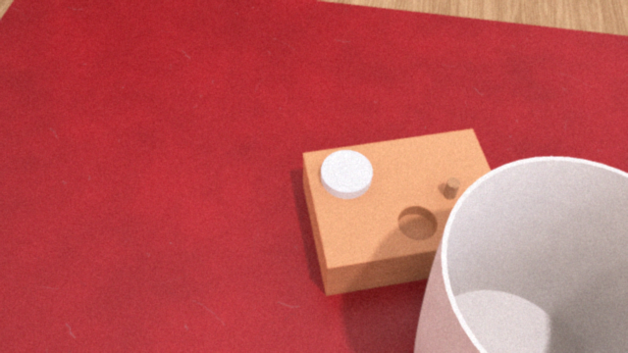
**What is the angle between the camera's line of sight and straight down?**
~34 degrees

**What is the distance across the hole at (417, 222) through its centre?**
~2 cm

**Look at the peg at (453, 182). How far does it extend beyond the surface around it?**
~1 cm

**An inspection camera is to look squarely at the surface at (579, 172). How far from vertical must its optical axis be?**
~89 degrees

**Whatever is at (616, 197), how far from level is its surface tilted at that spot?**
~89 degrees

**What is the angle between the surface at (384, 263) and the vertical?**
~1 degree

